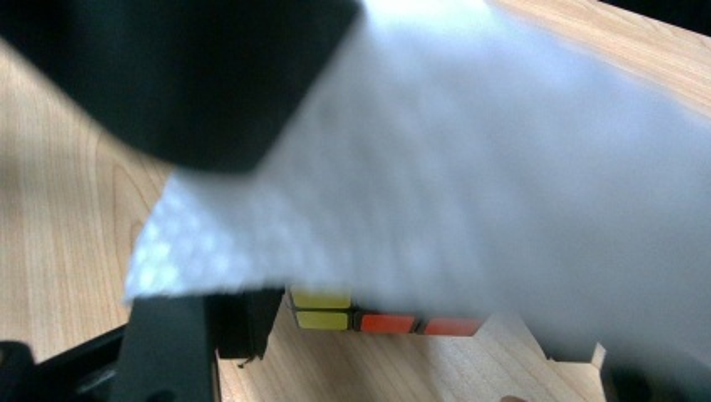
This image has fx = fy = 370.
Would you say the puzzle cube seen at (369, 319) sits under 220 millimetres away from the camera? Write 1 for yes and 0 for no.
1
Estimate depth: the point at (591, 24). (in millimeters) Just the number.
345
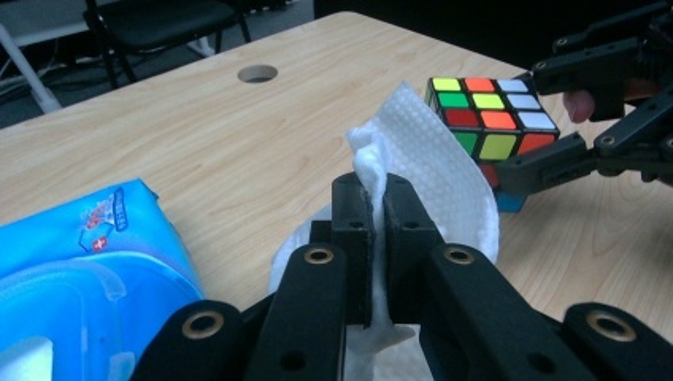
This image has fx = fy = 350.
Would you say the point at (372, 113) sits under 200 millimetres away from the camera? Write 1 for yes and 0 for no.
0
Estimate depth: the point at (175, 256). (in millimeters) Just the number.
167
